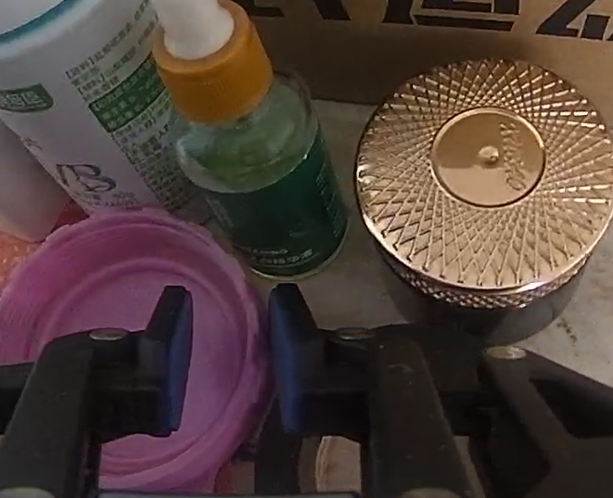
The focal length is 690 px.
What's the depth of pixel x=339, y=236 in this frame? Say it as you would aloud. Eighteen centimetres
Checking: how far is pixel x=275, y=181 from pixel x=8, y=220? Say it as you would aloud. Ten centimetres
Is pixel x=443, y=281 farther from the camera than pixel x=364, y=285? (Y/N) N
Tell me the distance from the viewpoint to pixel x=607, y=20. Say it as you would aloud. Fourteen centimetres
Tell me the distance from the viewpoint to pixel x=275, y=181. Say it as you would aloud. Fourteen centimetres
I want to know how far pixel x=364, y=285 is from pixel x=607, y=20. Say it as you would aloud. Nine centimetres
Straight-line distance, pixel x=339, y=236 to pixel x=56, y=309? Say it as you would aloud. Seven centimetres
